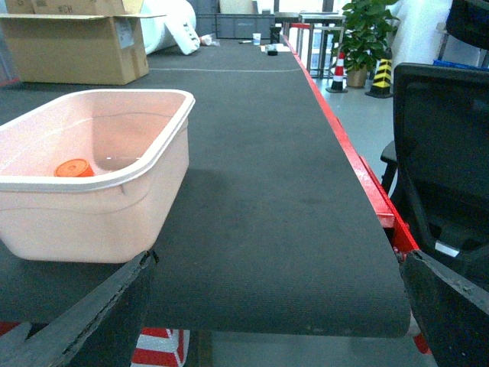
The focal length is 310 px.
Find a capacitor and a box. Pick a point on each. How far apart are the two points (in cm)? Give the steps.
Capacitor: at (74, 168), depth: about 42.9 cm
Box: at (92, 222), depth: about 32.9 cm
Gap across the image: about 10.1 cm
Depth gap = 42.9 - 32.9 = 10.0 cm
Total distance = sqrt(gap across the image^2 + depth gap^2) = sqrt(10.1^2 + 10.0^2) = 14.2 cm
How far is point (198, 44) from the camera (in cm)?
208.2
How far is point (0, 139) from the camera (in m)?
0.392
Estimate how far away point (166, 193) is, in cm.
43.4
